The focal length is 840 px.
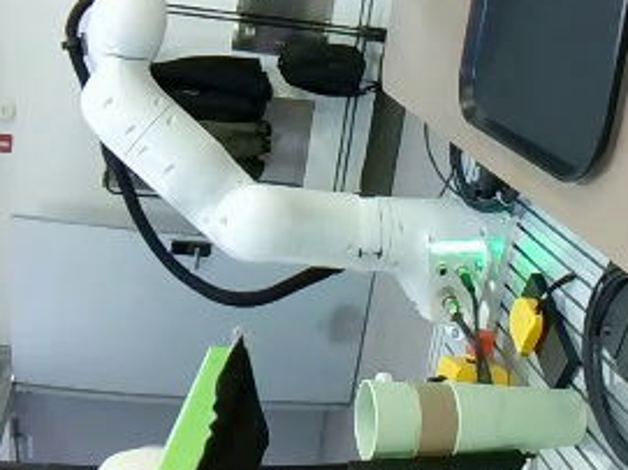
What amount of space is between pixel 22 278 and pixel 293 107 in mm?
1770

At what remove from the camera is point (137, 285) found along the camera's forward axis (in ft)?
14.400

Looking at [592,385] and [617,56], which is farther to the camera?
[592,385]

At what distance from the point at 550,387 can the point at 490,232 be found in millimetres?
261

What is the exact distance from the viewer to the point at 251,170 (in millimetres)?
4403

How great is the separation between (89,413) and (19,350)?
1.898 ft

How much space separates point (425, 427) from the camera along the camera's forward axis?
2.783 feet

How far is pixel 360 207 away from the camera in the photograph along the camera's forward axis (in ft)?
3.783

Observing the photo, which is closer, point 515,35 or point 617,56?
point 617,56

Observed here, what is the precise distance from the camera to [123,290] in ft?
14.415

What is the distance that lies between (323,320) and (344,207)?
3.491 metres

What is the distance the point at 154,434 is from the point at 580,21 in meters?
4.561

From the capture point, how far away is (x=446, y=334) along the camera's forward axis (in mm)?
1221

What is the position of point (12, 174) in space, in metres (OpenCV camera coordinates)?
(-1.783, -0.313, 4.693)

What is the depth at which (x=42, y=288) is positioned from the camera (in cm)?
433.8

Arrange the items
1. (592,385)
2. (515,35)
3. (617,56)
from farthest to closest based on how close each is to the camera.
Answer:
(592,385) > (515,35) > (617,56)

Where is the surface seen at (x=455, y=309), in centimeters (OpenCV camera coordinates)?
(19.3, 10.4, 114.2)

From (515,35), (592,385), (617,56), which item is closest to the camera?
(617,56)

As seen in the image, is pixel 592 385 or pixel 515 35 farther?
pixel 592 385

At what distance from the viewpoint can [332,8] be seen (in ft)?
14.591

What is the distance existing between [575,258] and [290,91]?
376.8 cm

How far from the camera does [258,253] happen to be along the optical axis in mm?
1110

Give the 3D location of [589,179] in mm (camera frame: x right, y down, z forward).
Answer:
(219, -43, 638)
